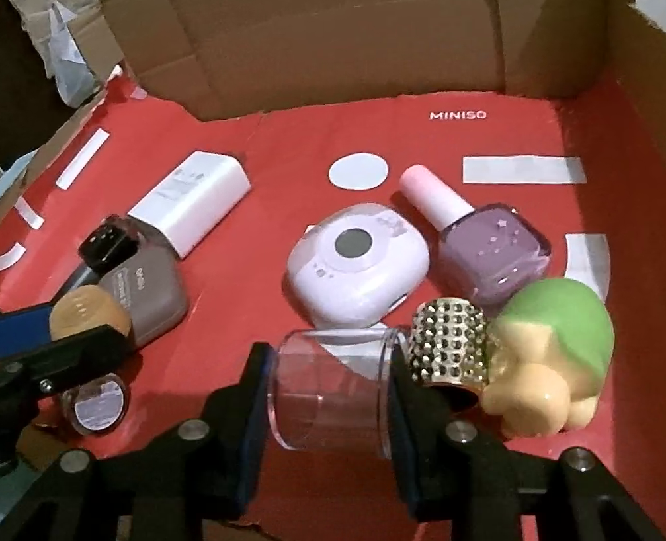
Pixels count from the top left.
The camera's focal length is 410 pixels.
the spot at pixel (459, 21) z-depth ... 19.5 cm
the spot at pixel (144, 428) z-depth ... 14.3 cm
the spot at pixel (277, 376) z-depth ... 10.8 cm
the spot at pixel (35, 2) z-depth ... 70.3 cm
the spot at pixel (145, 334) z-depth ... 16.2 cm
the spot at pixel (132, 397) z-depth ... 15.4 cm
